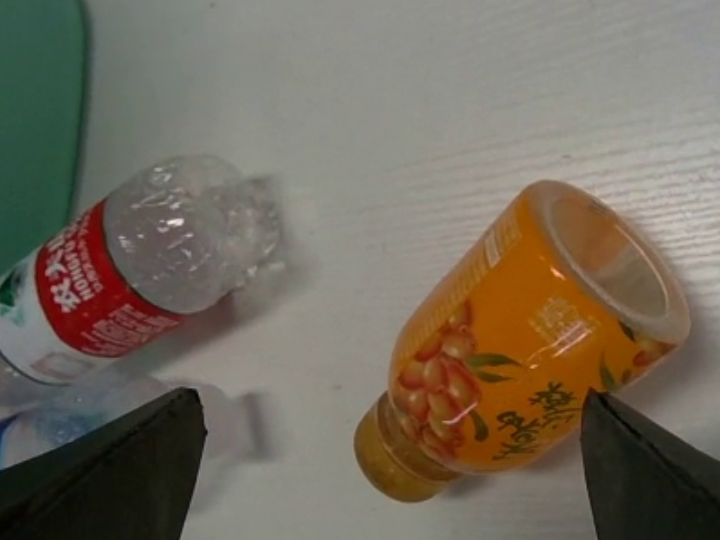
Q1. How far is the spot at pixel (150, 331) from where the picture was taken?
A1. About 12.3 in

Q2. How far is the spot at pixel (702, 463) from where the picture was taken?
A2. About 3.9 in

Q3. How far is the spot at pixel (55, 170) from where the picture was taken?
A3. About 15.3 in

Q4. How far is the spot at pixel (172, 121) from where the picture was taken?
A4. About 14.3 in

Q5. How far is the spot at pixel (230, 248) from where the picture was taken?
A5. About 11.7 in

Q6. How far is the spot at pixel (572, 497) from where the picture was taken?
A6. About 9.5 in

